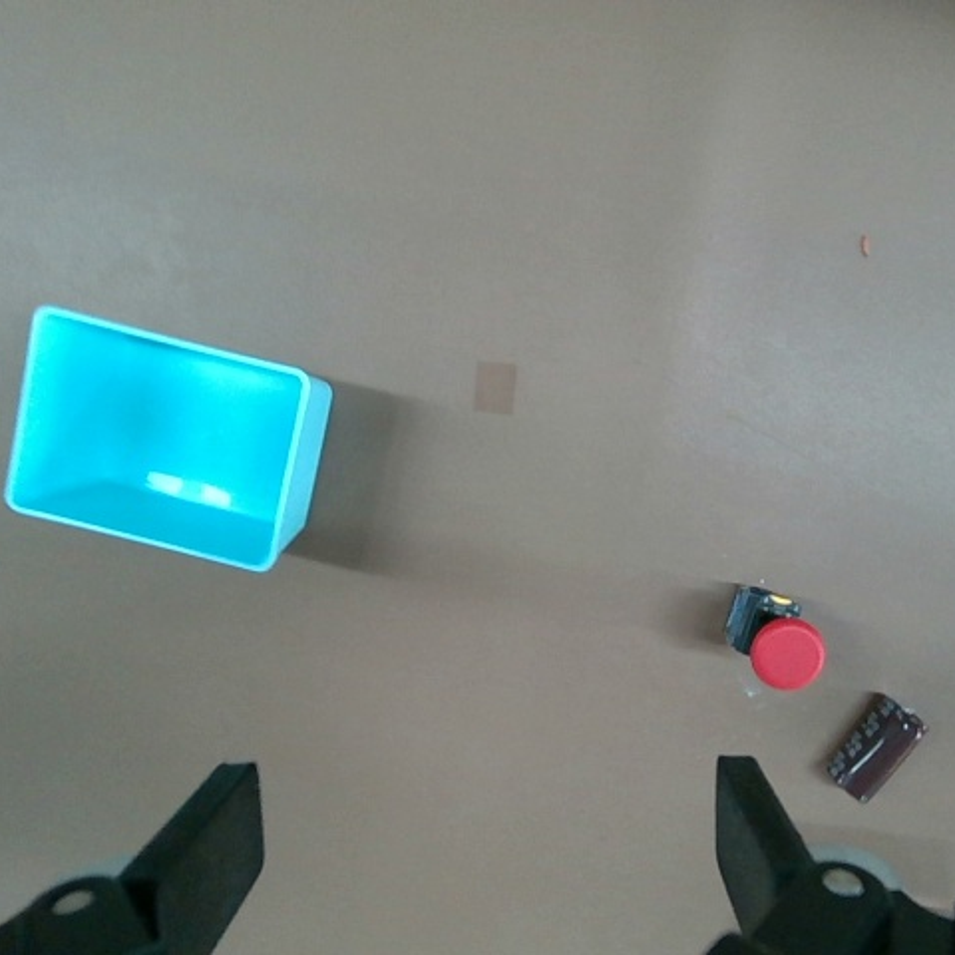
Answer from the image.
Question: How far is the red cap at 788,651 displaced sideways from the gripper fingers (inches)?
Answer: 5 in to the right

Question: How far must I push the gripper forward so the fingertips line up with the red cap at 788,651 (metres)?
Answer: 0.23 m

